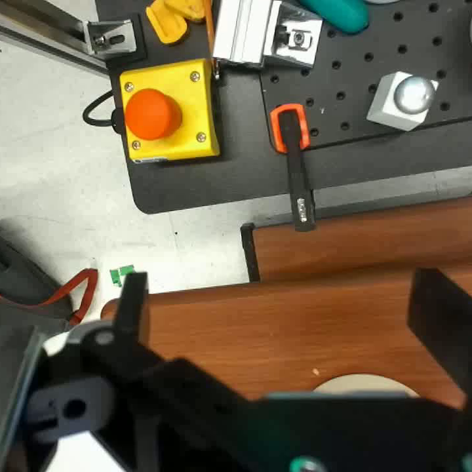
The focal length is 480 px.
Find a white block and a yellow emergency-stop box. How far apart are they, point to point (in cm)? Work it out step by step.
White block: at (393, 111), depth ≈ 36.2 cm
Yellow emergency-stop box: at (172, 148), depth ≈ 42.1 cm
Gap in the image plane ≈ 17.0 cm
Depth gap = 42.1 − 36.2 = 5.9 cm
Total distance = √(gap in the image plane² + depth gap²) = √(17.0² + 5.9²) = 18.0 cm
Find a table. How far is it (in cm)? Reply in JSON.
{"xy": [235, 335], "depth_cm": 43.2}
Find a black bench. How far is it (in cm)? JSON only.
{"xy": [228, 177], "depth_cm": 45.8}
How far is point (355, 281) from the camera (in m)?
0.40
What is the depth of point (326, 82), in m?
0.41
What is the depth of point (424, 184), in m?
1.07
